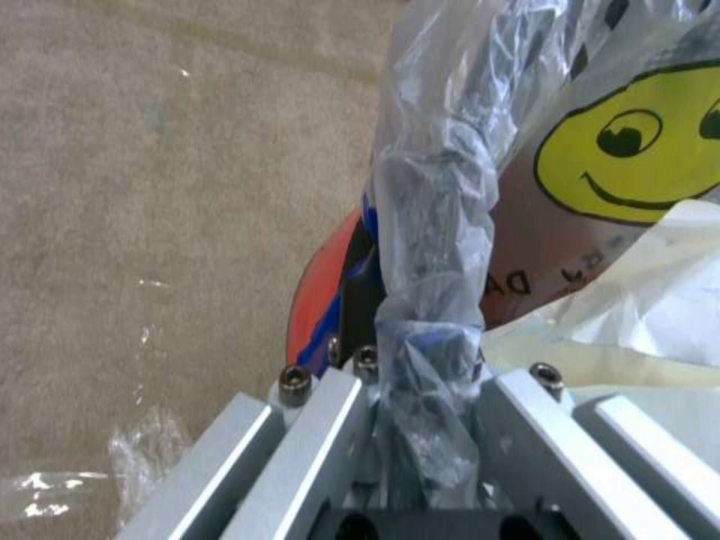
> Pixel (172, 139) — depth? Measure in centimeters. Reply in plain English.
The z-distance from the camera to pixel (172, 139) is 57 cm.
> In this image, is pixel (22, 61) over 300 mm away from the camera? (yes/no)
yes
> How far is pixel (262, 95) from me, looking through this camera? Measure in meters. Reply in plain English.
Pixel (262, 95) lies at roughly 0.67 m from the camera.
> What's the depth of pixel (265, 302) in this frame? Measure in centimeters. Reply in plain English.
Measured from the camera, pixel (265, 302) is 51 cm away.
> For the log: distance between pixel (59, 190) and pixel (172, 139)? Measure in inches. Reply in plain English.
distance from pixel (59, 190) to pixel (172, 139) is roughly 6 in
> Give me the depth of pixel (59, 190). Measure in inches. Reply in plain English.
Pixel (59, 190) is at a depth of 19 in.
